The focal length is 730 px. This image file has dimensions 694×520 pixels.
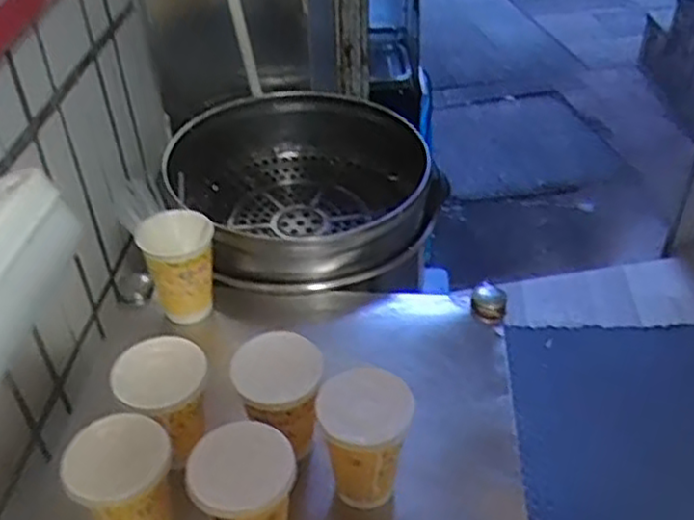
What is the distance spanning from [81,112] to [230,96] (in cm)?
26.7

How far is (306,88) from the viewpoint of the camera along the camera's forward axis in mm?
1063

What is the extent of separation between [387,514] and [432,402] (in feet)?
0.378

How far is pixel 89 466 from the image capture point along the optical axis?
541 millimetres

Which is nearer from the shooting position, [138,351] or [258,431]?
[258,431]

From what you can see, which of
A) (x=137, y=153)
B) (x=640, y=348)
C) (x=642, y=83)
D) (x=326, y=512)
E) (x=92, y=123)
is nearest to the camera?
(x=326, y=512)

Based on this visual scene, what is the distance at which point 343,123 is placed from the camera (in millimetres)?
1020

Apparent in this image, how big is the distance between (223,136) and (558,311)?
1.095 meters

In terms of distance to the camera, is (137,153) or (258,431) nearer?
(258,431)

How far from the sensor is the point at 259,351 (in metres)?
0.606

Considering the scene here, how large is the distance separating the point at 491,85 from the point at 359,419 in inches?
93.22

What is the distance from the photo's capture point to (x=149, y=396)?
0.583 meters

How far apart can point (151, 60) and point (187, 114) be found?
0.092 metres

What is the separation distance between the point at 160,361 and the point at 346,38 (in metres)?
0.966

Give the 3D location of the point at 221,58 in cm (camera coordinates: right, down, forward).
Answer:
(-17.4, -27.9, 101.1)

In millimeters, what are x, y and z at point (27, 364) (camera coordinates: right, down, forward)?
(-312, 102, 715)

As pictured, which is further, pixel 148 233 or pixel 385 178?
pixel 385 178

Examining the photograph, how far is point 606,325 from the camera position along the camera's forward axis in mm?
1777

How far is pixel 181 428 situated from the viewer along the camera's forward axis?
0.610 m

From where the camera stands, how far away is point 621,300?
1.822m

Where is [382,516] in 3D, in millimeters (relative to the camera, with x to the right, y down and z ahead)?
(30, 222, 631)

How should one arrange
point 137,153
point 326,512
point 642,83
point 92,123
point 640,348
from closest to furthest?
point 326,512, point 92,123, point 137,153, point 640,348, point 642,83

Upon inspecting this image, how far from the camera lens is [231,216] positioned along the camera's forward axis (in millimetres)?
1004
